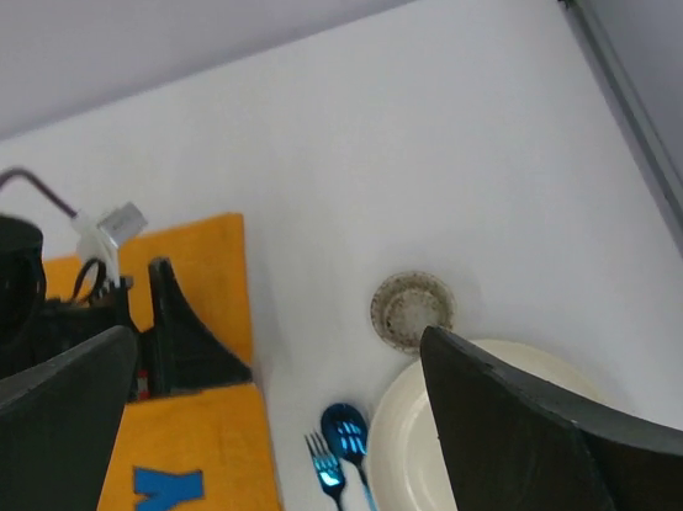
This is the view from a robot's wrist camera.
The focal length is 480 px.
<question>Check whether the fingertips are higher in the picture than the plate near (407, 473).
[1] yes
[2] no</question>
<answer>1</answer>
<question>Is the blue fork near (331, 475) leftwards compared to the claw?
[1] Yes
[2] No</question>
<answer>2</answer>
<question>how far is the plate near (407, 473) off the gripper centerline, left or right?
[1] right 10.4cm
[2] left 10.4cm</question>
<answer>1</answer>
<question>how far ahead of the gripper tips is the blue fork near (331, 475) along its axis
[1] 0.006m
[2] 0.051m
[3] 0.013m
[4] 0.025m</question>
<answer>2</answer>
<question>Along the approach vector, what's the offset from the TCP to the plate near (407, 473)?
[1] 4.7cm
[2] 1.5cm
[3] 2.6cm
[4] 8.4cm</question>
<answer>1</answer>
